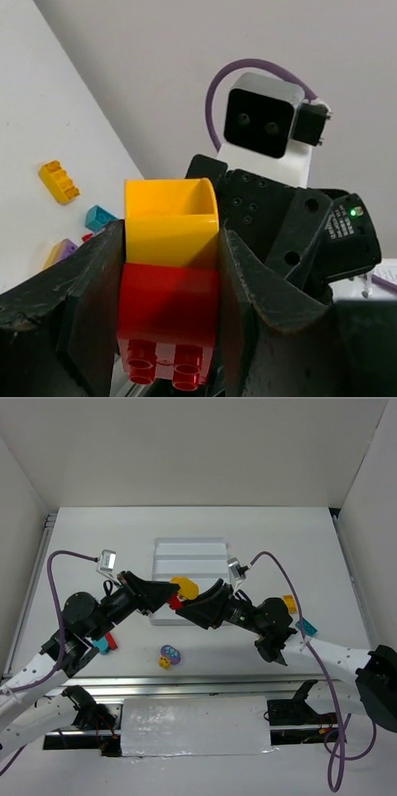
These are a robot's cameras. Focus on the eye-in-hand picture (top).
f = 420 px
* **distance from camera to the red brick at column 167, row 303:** 0.134 meters
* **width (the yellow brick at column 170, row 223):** 0.031 meters
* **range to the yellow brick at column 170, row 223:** 0.141 meters
